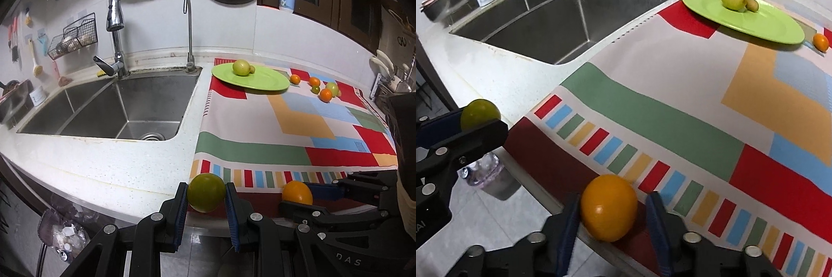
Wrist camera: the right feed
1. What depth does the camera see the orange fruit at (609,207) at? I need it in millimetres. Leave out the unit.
103
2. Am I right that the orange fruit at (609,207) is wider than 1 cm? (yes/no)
Yes
